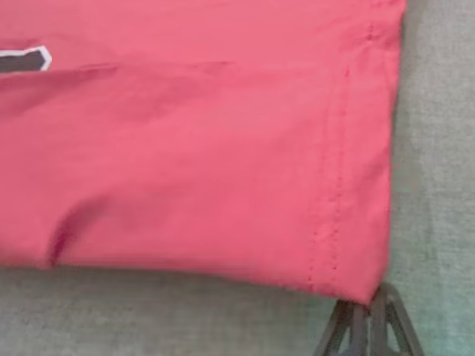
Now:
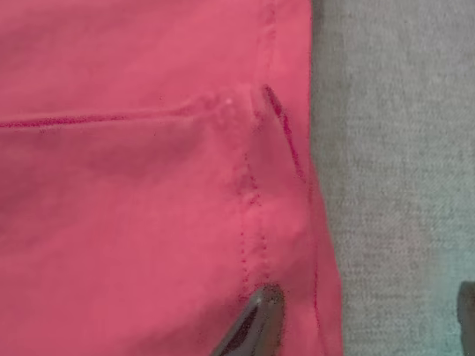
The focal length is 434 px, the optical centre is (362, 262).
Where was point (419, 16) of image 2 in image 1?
out of view
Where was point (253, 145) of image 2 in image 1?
moved
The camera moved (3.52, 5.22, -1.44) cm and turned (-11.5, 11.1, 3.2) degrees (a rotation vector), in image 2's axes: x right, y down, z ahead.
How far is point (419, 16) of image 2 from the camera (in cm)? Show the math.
Same point in image 1: out of view, so can't triangulate
Depth ≈ 15.4 cm
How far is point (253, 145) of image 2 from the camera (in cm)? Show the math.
Same point in image 1: it moved, so can't triangulate
Depth ≈ 10.5 cm
